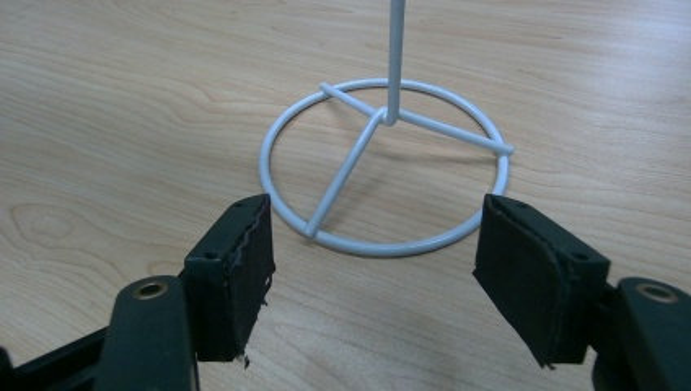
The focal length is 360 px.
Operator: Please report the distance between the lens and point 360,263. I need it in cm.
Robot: 15.7 cm
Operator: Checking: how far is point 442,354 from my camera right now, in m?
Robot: 0.131 m
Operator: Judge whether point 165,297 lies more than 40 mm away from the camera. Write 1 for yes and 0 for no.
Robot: 1
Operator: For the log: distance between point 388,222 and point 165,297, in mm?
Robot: 120 mm
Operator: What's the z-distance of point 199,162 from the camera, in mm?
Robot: 205 mm
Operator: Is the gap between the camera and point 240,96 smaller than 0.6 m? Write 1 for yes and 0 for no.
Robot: 1
